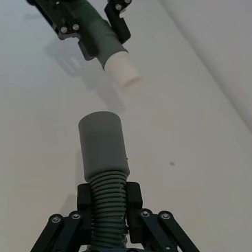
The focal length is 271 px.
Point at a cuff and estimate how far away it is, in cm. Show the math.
Pixel: (102, 142)
Opposite edges: (96, 112), (106, 171)
Size in pixels = sqrt((106 - 96)^2 + (171 - 112)^2) = 60 px
Real size ≈ 4.0 cm
Distance from the camera = focal length * real size / size in pixels = 271 * 4.0 / 60 = 18.1 cm
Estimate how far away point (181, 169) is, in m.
0.300
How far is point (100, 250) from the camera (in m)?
0.117
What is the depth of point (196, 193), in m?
0.290
